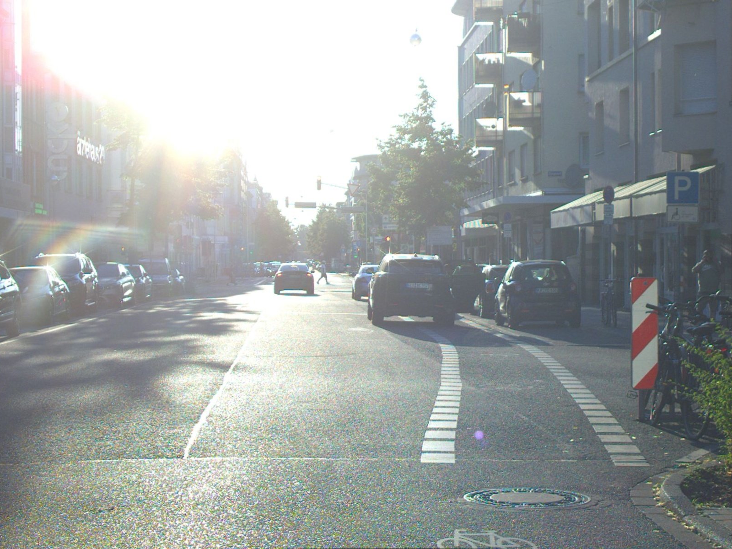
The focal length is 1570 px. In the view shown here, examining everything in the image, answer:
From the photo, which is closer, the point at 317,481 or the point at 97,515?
the point at 97,515

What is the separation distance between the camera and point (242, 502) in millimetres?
9686

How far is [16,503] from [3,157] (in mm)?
44068

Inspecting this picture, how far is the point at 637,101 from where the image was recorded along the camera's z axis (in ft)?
153

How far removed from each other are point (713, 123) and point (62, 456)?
26889 millimetres

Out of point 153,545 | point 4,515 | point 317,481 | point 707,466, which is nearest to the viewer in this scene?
point 153,545

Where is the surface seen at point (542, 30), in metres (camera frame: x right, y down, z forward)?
(6.99, -9.60, 62.05)

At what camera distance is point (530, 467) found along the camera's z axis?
11445mm

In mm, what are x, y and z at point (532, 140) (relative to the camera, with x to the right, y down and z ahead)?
(7327, -5870, 69005)

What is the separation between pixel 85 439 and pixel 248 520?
403 centimetres

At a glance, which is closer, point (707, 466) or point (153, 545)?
point (153, 545)

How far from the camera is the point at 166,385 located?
18354 mm

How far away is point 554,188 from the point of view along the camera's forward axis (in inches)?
2454

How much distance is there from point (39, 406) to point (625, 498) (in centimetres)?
744

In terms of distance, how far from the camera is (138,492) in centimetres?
1000

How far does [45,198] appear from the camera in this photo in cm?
6020

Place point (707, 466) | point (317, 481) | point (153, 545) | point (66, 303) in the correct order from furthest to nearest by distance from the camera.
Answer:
1. point (66, 303)
2. point (707, 466)
3. point (317, 481)
4. point (153, 545)

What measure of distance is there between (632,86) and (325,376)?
28.8 meters

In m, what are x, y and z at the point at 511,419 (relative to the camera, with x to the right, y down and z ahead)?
(1.36, 1.35, 14.65)

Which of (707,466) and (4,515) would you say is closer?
(4,515)

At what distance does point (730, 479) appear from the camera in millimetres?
10692

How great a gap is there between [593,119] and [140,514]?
5360 centimetres

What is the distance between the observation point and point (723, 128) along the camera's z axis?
3601cm
